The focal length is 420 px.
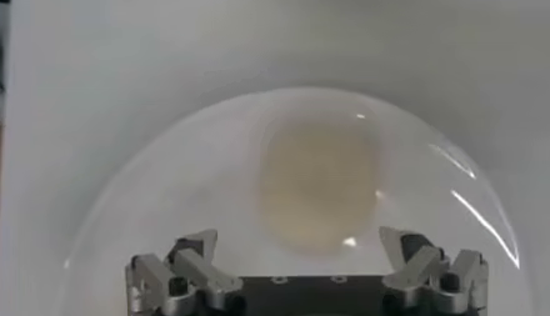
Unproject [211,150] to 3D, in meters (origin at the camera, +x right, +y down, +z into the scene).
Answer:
(-0.041, -0.005, 0.268)

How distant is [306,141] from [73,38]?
0.171m

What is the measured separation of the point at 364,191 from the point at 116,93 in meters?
0.181

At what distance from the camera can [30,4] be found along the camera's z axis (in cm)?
27.3

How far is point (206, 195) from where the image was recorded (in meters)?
0.277

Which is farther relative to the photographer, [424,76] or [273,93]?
[424,76]

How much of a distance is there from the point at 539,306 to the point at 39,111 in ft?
1.244

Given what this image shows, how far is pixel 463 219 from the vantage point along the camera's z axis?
0.937 ft

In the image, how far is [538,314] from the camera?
303 millimetres

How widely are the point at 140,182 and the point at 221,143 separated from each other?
0.186 feet

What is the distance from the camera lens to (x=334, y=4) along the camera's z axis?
0.283 m

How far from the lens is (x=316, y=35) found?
0.932 ft

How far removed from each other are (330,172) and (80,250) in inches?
6.57

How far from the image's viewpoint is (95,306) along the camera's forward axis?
0.890 ft

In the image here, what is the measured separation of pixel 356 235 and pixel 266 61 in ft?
0.444

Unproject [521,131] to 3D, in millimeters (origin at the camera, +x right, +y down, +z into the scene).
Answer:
(179, -19, 295)

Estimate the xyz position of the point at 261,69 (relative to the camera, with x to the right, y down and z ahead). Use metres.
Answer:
(-0.009, -0.061, 0.283)

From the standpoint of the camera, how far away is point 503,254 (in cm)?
28.7

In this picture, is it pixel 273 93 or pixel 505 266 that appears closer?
pixel 273 93

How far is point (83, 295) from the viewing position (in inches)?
10.53
